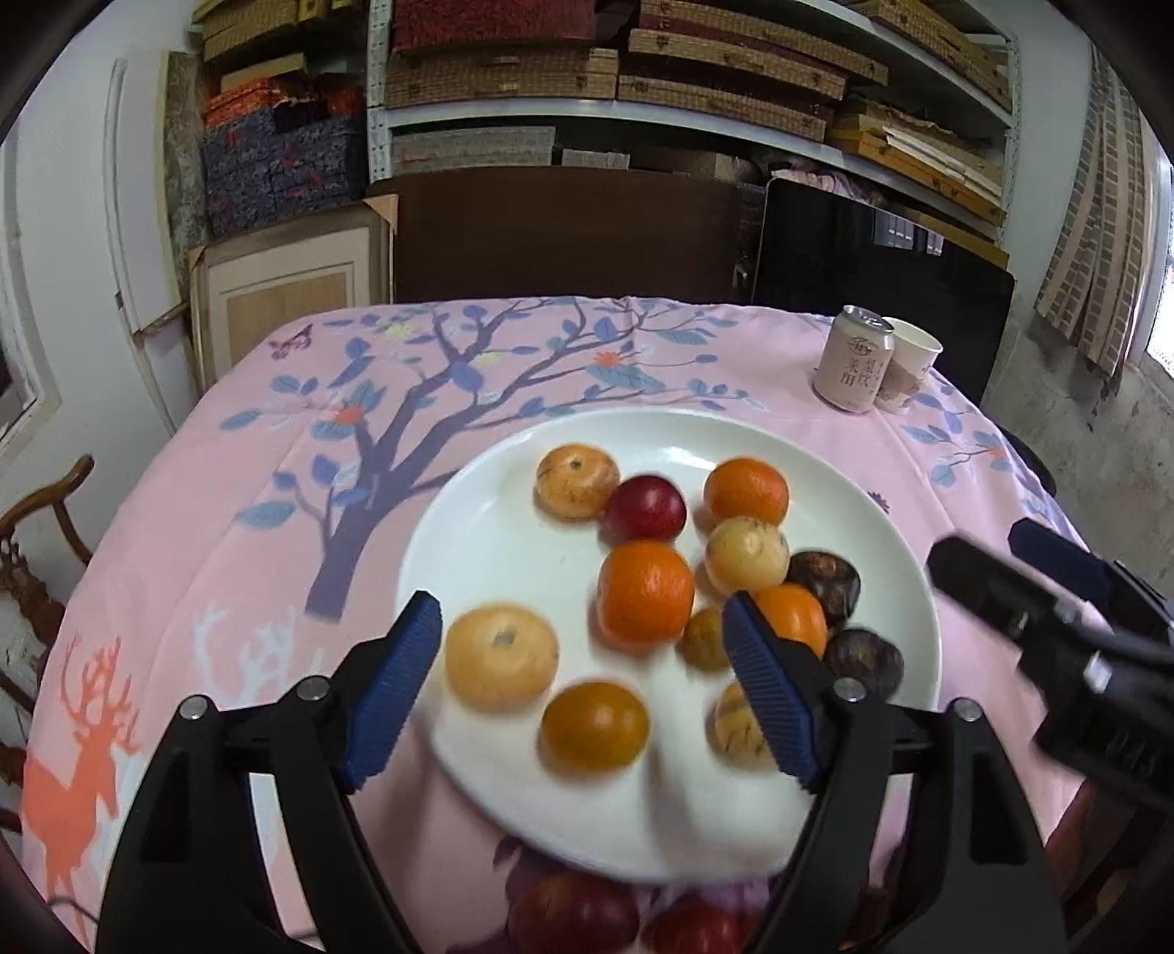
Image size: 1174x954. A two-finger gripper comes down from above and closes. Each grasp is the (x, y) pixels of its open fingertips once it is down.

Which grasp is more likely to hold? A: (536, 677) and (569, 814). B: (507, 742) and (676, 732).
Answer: B

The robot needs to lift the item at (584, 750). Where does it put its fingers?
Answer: [[527, 727], [658, 749]]

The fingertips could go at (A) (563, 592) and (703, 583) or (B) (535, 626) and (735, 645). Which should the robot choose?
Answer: A

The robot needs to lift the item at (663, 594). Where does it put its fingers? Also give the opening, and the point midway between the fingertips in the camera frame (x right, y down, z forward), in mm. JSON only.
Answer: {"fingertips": [[578, 615], [695, 616]], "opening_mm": 52, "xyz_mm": [25, 58, 189]}

